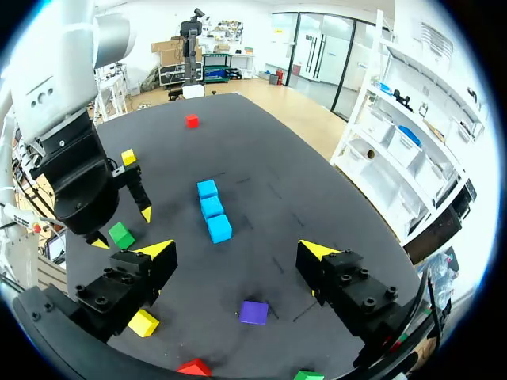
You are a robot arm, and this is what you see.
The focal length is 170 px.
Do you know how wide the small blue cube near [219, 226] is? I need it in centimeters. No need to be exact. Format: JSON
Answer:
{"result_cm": 3}
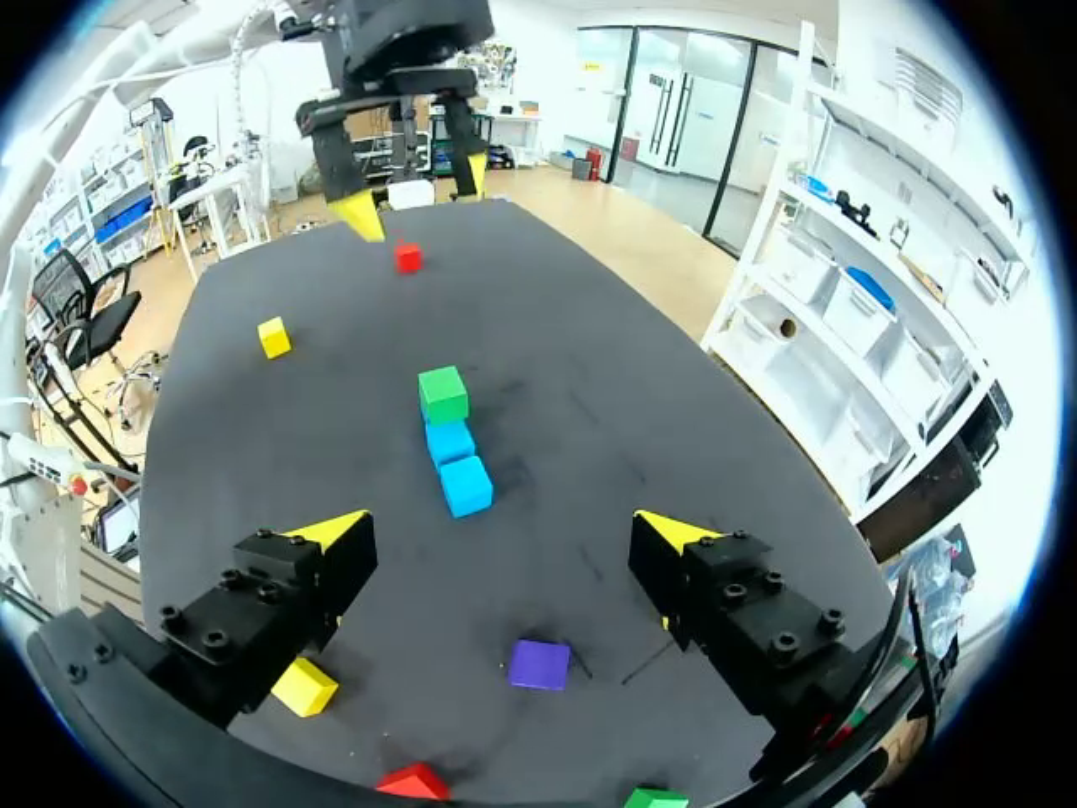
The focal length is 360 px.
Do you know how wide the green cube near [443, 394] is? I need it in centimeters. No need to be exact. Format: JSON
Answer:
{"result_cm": 3}
